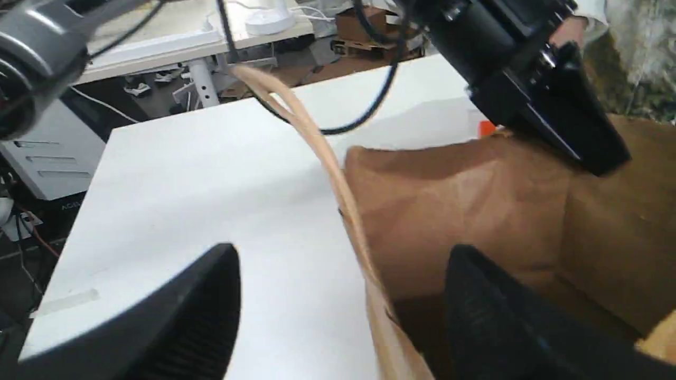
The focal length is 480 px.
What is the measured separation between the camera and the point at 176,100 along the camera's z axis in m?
2.970

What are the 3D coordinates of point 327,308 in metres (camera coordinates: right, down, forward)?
(-0.016, 0.145, 0.484)

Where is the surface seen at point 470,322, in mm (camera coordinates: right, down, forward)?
(27, 33, 100)

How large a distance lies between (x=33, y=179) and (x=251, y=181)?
1.620m

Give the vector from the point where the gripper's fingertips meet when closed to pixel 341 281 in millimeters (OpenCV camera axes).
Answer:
(-2, 95, 391)

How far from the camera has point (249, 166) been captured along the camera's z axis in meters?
0.743

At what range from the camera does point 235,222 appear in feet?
2.060

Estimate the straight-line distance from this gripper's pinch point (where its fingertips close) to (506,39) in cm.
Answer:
19.6

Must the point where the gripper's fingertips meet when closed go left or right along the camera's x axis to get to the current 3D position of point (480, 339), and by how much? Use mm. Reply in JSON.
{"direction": "right", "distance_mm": 27}

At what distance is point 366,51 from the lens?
3.116m

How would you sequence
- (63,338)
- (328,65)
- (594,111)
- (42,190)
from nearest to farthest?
(594,111)
(63,338)
(42,190)
(328,65)

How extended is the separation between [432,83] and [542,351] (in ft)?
2.811

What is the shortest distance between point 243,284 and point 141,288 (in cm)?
12.3

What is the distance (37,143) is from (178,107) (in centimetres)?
115.0

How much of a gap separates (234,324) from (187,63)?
4.736ft

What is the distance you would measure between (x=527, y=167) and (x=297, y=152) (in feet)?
1.631

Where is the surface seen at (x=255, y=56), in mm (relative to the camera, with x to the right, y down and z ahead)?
(-600, -745, 3322)

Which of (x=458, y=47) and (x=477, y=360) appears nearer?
(x=477, y=360)

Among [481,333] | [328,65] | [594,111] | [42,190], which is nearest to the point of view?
[481,333]

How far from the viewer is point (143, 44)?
1.416m

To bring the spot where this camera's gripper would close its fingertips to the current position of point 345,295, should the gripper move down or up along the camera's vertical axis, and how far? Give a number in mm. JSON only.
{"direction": "down", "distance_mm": 105}

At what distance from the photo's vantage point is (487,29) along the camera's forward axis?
0.265 meters

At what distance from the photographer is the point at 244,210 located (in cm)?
64.7

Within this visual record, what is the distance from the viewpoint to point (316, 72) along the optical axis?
2988 millimetres

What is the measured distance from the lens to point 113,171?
0.790 m

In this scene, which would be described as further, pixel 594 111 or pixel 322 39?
pixel 322 39

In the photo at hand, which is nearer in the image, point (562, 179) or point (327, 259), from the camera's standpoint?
point (562, 179)
